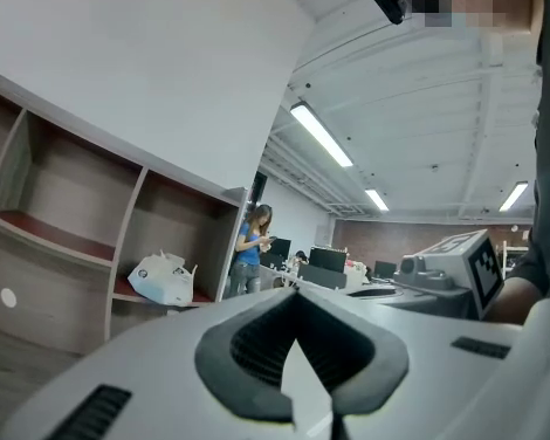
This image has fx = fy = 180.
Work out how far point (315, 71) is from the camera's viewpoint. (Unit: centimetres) 150.7 centimetres
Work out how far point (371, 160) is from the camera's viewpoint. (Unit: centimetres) 274.8 centimetres
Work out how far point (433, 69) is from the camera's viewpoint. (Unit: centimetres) 90.1 centimetres
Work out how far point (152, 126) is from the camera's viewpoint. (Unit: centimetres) 42.0 centimetres
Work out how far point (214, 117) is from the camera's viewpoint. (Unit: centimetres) 54.2 centimetres
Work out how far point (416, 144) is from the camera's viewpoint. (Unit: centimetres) 196.8 centimetres
